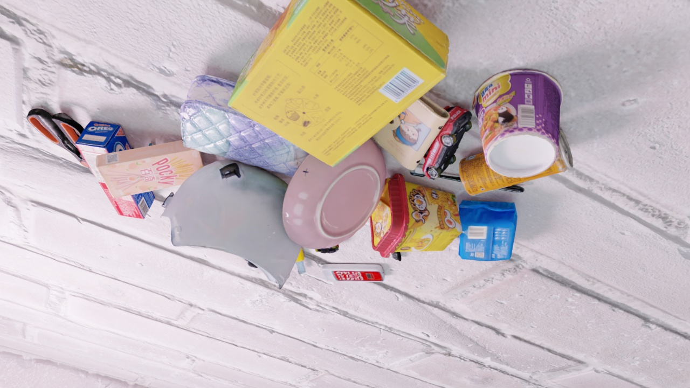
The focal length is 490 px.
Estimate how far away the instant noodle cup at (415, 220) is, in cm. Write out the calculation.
Endpoints: (369, 218), (460, 218)
Actual span ≈ 14.8 cm
Span in the image = 460 − 369 = 91 px
Depth = focal length × actual span / span in the image = 490 × 14.8 / 91 = 79.7 cm
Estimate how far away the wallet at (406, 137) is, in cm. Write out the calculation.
Endpoints: (437, 104), (391, 156)
Actual span ≈ 9.4 cm
Span in the image = √((437 − 391)² + (156 − 104)²) = 69 px
Depth = focal length × actual span / span in the image = 490 × 9.4 / 69 = 66.8 cm
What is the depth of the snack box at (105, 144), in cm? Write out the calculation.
Endpoints: (89, 122), (145, 216)
Actual span ≈ 19.3 cm
Span in the image = √((145 − 89)² + (216 − 122)²) = 109 px
Depth = focal length × actual span / span in the image = 490 × 19.3 / 109 = 86.8 cm
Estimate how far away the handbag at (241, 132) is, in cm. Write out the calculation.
Endpoints: (180, 118), (307, 153)
Actual span ≈ 19.2 cm
Span in the image = √((307 − 180)² + (153 − 118)²) = 132 px
Depth = focal length × actual span / span in the image = 490 × 19.2 / 132 = 71.3 cm
